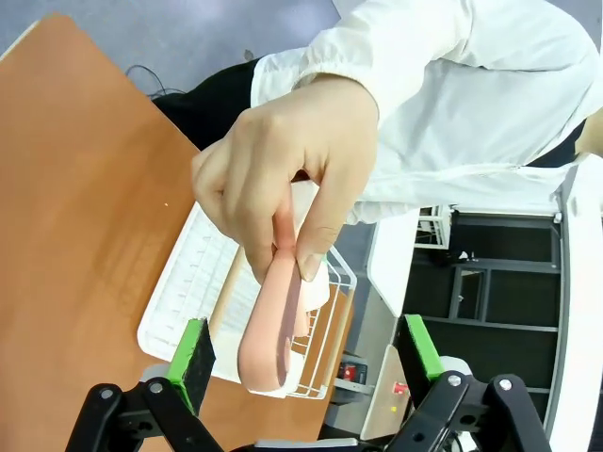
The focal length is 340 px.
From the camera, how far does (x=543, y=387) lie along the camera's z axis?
3.402 m

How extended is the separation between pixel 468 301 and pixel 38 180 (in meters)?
4.966

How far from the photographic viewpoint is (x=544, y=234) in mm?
4203

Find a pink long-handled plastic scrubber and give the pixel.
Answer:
(279, 312)

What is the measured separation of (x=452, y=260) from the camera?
4658 mm

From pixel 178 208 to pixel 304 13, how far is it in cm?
259.0

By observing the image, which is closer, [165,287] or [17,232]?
[17,232]

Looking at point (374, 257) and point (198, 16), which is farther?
point (198, 16)

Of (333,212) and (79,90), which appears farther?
(79,90)

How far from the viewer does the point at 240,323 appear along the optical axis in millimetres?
650

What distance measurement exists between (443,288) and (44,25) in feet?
16.578

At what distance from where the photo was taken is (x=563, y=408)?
9.657ft

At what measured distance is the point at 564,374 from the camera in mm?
3137

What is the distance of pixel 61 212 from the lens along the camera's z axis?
0.356m

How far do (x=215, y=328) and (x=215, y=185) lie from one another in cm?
27.4

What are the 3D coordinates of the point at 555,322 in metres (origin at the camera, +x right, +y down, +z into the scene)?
(3.505, 1.261, 3.669)

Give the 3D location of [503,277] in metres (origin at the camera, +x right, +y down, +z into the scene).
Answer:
(2.893, 0.661, 4.270)

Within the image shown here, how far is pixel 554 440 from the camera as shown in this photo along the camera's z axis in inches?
110.60
